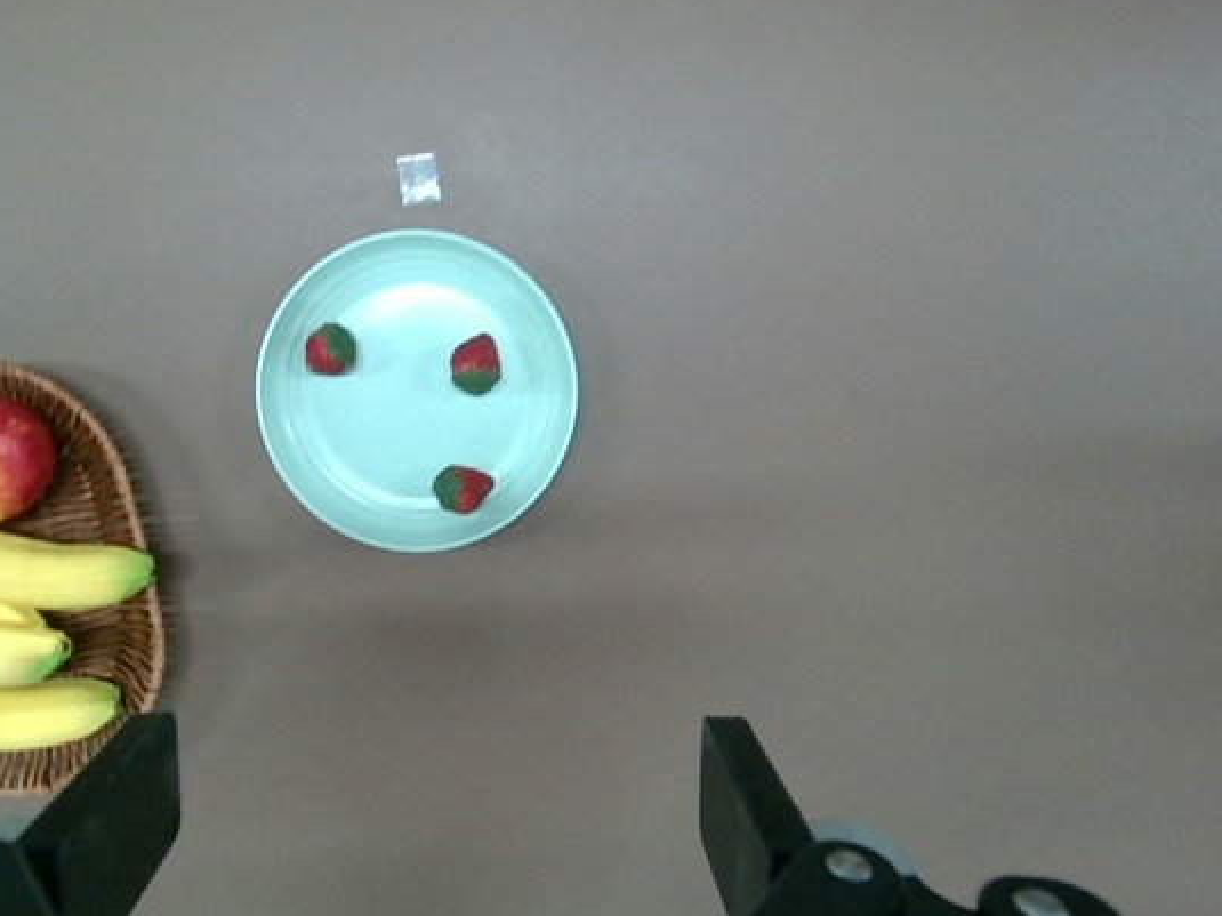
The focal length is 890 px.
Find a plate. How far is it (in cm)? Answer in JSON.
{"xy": [389, 439], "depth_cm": 56.4}
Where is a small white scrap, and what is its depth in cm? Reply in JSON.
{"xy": [421, 179], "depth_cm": 55.6}
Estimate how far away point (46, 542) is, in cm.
56.4
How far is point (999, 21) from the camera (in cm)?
54.6
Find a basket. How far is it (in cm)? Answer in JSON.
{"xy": [108, 643], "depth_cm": 57.1}
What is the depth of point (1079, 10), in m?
0.546
